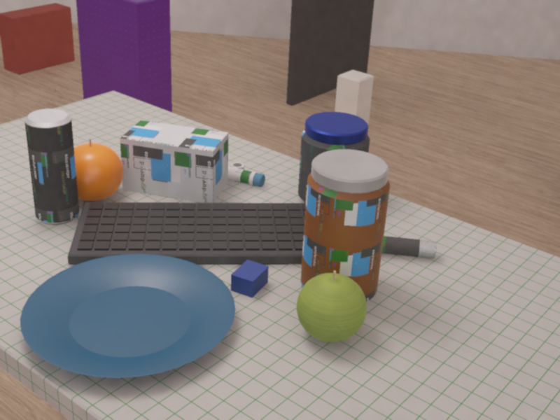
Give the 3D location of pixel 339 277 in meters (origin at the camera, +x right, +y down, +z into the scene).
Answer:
(0.059, 0.066, 0.768)

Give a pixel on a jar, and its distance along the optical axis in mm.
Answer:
(346, 218), 775 mm

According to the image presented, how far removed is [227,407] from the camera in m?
0.691

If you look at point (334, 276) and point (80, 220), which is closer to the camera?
point (334, 276)

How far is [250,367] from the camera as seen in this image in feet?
2.426

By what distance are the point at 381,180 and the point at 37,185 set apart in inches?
16.59

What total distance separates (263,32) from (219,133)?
11.615ft

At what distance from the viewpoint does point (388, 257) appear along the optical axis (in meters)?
0.928

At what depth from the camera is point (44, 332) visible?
75.3 cm

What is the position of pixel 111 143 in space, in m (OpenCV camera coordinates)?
(-0.254, -0.100, 1.185)

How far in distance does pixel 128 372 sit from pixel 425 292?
1.129 feet

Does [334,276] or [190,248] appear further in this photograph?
[190,248]

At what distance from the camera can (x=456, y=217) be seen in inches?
104.17

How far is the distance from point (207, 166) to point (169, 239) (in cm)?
13.5

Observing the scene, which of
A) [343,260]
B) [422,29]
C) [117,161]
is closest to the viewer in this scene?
[343,260]

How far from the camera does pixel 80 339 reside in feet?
2.488

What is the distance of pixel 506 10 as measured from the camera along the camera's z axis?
13.967 ft

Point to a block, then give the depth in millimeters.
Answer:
(249, 278), 836 millimeters

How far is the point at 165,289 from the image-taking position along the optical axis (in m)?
0.840
